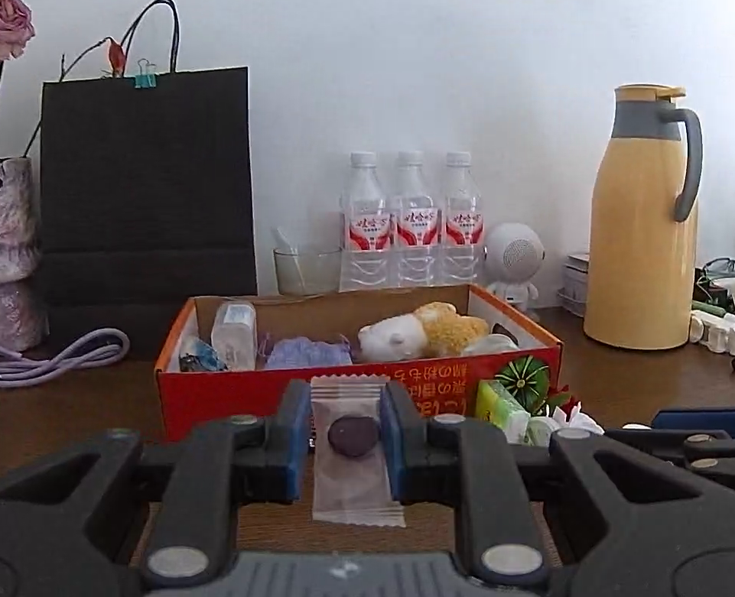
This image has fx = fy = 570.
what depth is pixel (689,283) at It's about 61 centimeters away.
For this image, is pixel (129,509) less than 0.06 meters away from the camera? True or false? False
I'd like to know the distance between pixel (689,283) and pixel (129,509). I'd say 68 centimeters.
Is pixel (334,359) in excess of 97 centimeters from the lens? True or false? False
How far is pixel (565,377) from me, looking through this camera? 57 centimeters from the camera.
